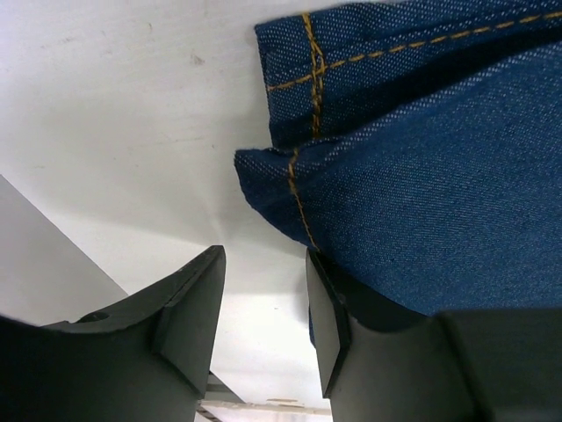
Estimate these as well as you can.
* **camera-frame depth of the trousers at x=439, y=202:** 115 mm
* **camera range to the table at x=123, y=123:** 113 mm
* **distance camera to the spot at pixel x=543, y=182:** 106 mm
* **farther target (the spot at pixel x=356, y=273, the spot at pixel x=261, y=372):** the spot at pixel x=261, y=372
